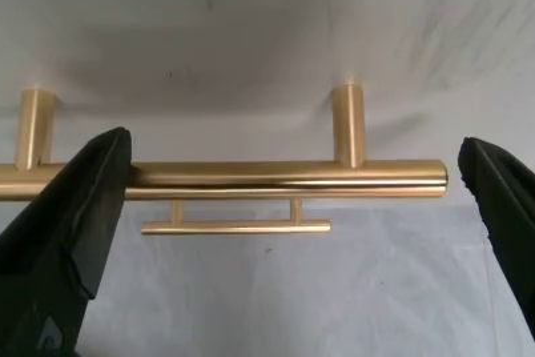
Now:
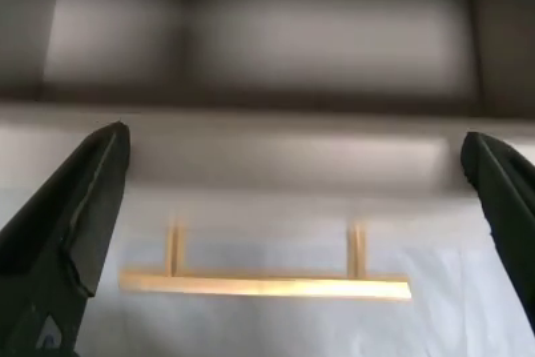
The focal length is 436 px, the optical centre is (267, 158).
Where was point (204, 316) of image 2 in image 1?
[183, 351]
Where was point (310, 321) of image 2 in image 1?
[311, 351]
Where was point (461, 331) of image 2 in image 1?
[493, 354]
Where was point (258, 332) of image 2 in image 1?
out of view
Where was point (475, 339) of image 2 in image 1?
out of view
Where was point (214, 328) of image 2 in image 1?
out of view
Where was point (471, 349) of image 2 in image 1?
out of view
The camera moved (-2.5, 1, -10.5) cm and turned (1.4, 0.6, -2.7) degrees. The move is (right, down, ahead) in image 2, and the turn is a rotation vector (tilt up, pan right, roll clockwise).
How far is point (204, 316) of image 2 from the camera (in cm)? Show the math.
In image 1: (183, 351)
Lens distortion: small
With the camera's turn undone = (183, 351) rotated by (-1.4, -0.6, 2.7) degrees = (168, 360)
Disparity in y = 360 - 316 = 44 px
Pixels from centre = 360 - 158 = 202 px
Depth = (focal length * move down - pixels from centre * move ahead) / disparity = (436 * 1 - 202 * (-10.5)) / 44 = (436 - (-2121)) / 44 = 2557 / 44 = 58.1 cm
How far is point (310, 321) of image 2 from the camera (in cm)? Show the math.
In image 1: (311, 351)
Lens distortion: small
With the camera's turn undone = (311, 351) rotated by (-1.4, -0.6, 2.7) degrees = (297, 365)
Disparity in y = 365 - 321 = 44 px
Pixels from centre = 365 - 158 = 207 px
Depth = (focal length * move down - pixels from centre * move ahead) / disparity = (436 * 1 - 207 * (-10.5)) / 44 = (436 - (-2173.5)) / 44 = 2609.5 / 44 = 59.3 cm
